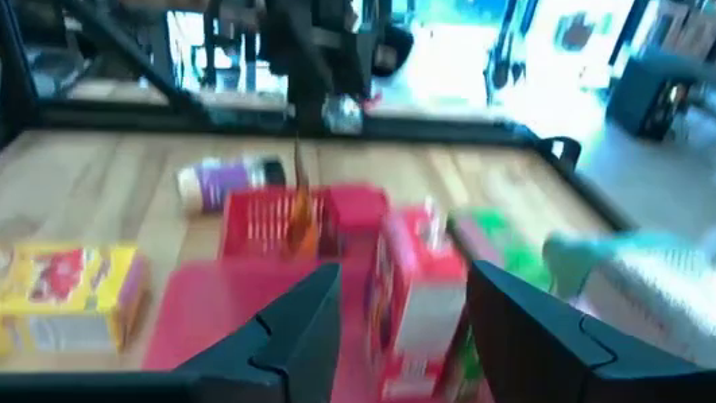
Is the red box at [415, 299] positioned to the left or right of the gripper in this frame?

I'd say right.

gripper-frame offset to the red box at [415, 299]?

The gripper should go 1.4 cm to the right, 8.0 cm down and 11.8 cm forward.

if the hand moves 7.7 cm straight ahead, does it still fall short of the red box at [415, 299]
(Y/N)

Y

